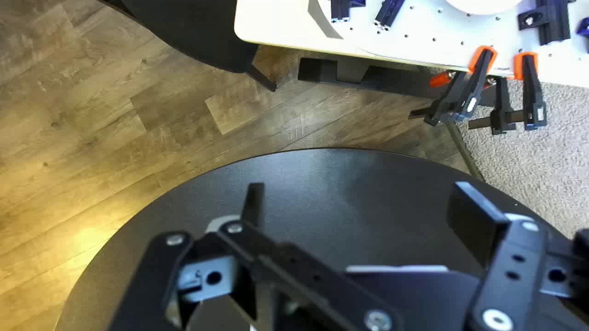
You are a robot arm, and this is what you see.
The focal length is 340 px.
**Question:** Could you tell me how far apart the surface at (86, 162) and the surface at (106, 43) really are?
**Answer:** 0.57 m

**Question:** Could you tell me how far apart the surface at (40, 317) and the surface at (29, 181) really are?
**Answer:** 0.71 m

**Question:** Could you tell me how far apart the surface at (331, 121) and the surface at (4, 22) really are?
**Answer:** 1.62 m

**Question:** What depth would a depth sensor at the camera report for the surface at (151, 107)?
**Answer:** 1.56 m

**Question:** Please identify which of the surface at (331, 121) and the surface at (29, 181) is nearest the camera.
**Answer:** the surface at (331, 121)

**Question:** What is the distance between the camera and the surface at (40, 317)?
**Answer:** 1.75 m

